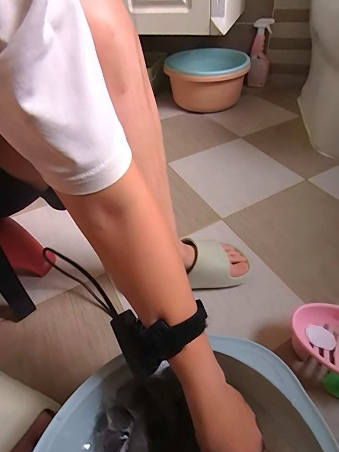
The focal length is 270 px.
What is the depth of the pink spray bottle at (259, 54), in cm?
116.6
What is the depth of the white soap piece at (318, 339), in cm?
41.7
